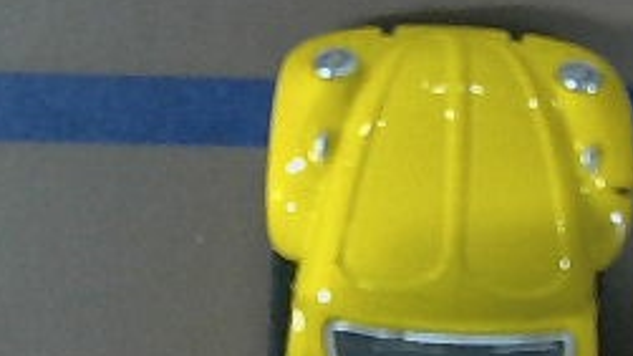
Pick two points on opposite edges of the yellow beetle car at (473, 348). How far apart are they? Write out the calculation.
True size ≈ 3.8 cm
Edges: (286, 348), (596, 348)
Apparent size = 596 − 286 = 310 px
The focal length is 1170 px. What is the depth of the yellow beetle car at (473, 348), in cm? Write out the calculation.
Depth = focal length × true size / apparent size = 1170 × 3.8 / 310 = 14.3 cm
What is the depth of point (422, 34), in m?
0.154
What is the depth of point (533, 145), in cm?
14.5
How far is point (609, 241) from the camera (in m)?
0.147
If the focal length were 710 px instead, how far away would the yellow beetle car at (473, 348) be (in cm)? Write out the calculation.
Depth = focal length × true size / apparent size = 710 × 3.8 / 310 = 8.7 cm
